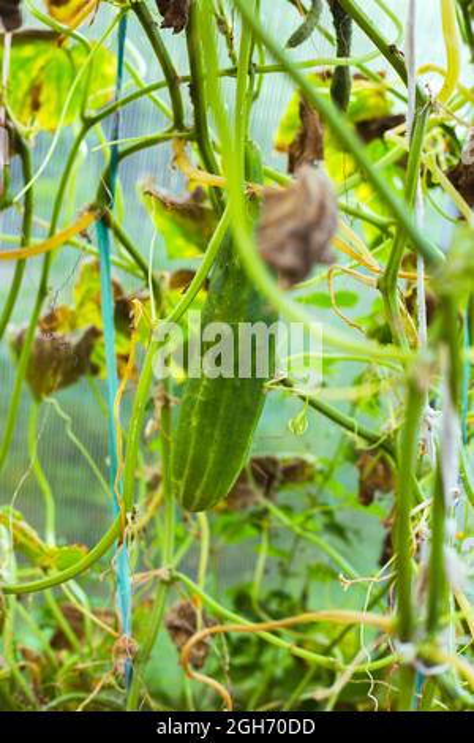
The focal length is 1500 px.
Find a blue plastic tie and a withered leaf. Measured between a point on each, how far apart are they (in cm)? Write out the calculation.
Blue plastic tie: at (111, 365), depth ~ 94.3 cm
Withered leaf: at (297, 225), depth ~ 56.2 cm
Gap across the image ~ 11.4 cm
Depth gap = 94.3 - 56.2 = 38.1 cm
Straight-line distance = sqrt(gap across the image**2 + depth gap**2) = sqrt(11.4**2 + 38.1**2) = 39.8 cm
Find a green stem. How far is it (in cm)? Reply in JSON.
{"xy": [408, 503], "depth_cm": 64.8}
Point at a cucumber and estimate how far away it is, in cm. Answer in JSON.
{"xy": [218, 399], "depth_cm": 86.5}
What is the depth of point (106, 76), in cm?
120.8
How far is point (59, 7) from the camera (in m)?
1.008
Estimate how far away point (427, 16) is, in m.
1.289
